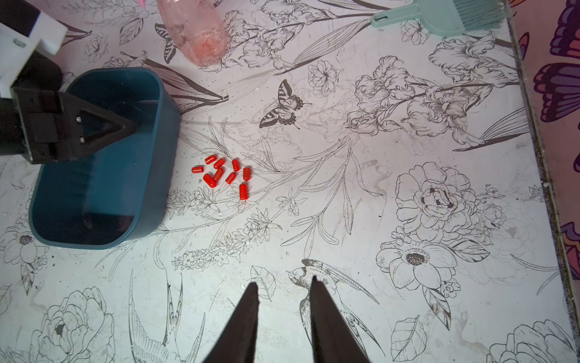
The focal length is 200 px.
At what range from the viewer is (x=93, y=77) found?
32.1 centimetres

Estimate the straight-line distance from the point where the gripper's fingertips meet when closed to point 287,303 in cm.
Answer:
21.4

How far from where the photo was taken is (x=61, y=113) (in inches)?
8.36

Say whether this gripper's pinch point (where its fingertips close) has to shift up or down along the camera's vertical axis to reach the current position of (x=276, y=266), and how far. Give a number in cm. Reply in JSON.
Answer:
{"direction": "down", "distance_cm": 6.6}

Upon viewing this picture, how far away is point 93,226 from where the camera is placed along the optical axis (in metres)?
0.33

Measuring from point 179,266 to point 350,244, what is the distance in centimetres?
25.2

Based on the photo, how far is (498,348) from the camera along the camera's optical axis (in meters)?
0.24

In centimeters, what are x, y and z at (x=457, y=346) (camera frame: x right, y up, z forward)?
(21.1, -19.2, 24.9)

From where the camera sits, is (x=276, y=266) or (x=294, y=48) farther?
(x=294, y=48)

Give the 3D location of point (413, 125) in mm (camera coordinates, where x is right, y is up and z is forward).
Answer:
(198, 74, 312)

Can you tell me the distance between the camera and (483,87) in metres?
0.31

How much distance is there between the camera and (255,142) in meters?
0.33

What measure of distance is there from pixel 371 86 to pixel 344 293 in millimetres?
296

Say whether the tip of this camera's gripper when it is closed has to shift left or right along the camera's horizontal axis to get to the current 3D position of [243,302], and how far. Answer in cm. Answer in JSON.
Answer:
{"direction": "left", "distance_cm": 1.7}

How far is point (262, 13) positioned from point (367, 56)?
0.691 feet

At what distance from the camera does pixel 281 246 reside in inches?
11.65

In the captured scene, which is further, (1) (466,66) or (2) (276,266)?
(1) (466,66)

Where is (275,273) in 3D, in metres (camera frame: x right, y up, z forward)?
(-0.013, -0.126, 0.289)

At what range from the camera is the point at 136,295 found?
0.30 metres

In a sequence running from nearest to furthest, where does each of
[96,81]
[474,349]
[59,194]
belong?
[474,349], [59,194], [96,81]

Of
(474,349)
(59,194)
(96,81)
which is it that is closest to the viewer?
(474,349)

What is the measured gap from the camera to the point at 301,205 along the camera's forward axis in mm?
305

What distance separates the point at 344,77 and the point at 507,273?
33.7cm

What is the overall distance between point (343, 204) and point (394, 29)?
29.6 cm

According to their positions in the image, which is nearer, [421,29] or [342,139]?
[342,139]

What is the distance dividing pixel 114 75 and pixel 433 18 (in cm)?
52.7

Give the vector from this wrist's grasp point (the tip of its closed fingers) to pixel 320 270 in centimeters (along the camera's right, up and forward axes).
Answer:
(5.0, -6.9, 18.8)
